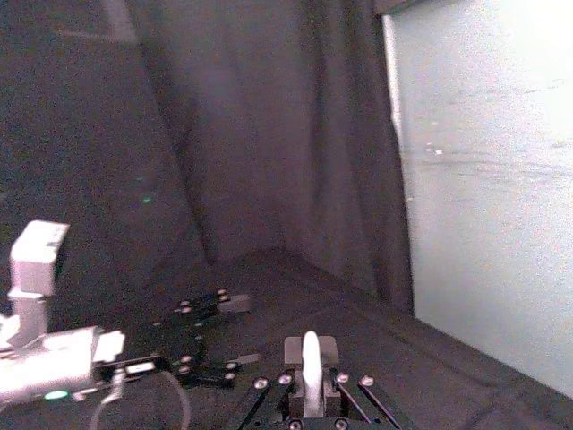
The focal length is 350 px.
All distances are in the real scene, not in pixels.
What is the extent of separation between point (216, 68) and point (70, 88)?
278 mm

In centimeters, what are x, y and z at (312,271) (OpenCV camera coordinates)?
(5.5, 11.4, 71.7)

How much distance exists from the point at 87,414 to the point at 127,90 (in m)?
0.553

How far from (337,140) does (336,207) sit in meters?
0.164

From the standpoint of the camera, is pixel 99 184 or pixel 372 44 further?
pixel 372 44

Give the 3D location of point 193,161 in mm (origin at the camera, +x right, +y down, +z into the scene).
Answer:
(-201, -118, 770)

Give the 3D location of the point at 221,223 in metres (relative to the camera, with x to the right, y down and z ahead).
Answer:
(-0.151, 0.019, 0.832)

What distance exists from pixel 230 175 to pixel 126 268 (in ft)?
0.997

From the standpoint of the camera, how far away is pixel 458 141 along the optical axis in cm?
70.5

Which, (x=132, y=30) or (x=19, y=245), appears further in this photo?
(x=132, y=30)

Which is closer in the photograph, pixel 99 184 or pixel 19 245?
pixel 19 245

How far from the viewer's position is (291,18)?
743 mm

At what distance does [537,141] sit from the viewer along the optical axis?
582mm

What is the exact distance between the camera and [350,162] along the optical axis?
84.7 cm

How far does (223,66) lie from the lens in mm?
740

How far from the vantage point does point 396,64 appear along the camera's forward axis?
2.562 feet

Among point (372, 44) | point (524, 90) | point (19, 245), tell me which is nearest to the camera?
point (19, 245)

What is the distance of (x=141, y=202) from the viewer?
74.2cm

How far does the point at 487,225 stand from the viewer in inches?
27.62

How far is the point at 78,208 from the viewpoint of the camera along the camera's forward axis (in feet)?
2.276

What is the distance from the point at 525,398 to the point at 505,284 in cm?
41.0

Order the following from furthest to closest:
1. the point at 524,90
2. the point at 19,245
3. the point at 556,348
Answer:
the point at 556,348 > the point at 524,90 > the point at 19,245

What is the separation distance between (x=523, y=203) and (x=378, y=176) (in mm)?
299
